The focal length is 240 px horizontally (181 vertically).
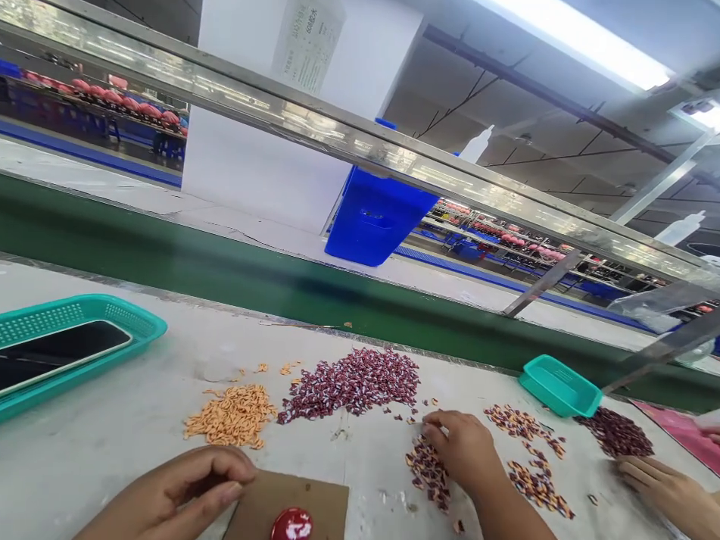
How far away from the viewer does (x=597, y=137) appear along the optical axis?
187.20 inches

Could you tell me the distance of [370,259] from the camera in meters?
1.012

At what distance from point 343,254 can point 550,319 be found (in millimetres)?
1201

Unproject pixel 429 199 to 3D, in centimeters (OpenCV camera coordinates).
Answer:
(25.3, -34.0, 87.7)

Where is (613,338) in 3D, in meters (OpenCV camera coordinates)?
(1.505, 0.540, 1.404)

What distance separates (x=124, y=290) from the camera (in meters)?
0.461

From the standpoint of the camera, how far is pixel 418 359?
55.5 centimetres

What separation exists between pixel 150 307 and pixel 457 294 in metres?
1.063

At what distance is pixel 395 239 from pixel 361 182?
0.302 meters

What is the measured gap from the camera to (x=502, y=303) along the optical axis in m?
1.187

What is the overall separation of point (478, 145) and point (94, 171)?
1.445 m

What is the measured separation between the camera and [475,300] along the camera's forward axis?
1.109 meters

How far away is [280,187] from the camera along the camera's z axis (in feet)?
3.430

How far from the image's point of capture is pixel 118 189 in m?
0.866

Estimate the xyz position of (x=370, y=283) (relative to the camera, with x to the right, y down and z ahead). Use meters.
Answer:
(0.039, 0.063, 0.874)

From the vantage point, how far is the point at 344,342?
529 millimetres
